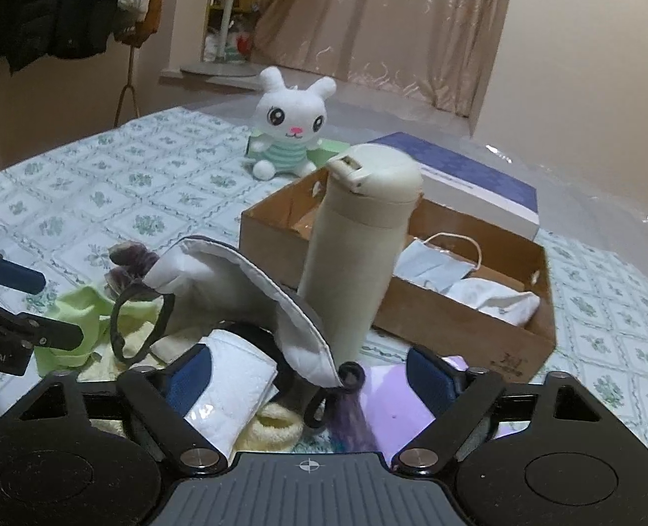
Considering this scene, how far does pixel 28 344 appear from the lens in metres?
0.146

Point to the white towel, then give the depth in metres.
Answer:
(233, 389), 0.210 metres

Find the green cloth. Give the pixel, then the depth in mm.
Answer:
(81, 310), 228 mm

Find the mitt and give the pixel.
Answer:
(259, 295)

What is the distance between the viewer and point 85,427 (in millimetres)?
61

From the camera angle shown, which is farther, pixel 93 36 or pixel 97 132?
pixel 97 132

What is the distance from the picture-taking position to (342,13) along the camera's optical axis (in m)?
1.826

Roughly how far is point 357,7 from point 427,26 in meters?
0.416

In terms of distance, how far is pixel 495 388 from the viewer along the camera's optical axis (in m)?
0.089

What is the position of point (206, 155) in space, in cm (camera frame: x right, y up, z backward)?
(-21.2, 19.4, -63.4)

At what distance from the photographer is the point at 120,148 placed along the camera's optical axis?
0.599 metres

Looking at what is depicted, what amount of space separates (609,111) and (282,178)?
130.1cm

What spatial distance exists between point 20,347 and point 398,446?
0.688 feet

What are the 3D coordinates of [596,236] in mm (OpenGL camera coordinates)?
(667, 63, -731)

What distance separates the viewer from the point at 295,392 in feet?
0.815

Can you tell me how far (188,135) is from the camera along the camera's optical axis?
710 millimetres

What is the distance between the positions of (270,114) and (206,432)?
1.594 feet

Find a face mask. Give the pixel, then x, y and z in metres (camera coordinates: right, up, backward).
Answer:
[433,259], at (0.145, 0.004, -0.478)

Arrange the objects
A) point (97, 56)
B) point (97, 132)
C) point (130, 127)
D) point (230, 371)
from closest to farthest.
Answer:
1. point (230, 371)
2. point (130, 127)
3. point (97, 56)
4. point (97, 132)

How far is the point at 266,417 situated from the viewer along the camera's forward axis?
0.768ft

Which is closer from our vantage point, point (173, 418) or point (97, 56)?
point (173, 418)
